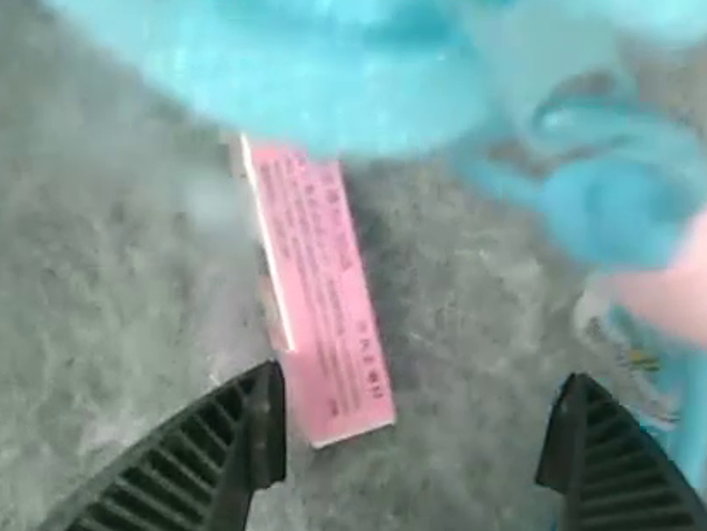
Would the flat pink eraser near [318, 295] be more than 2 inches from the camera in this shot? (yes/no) yes
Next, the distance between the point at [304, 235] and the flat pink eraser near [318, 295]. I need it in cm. 1.0
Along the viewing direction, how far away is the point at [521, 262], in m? 0.153
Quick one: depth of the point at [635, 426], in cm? 11.3
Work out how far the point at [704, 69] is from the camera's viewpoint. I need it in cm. 15.8
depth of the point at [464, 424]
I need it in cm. 15.1
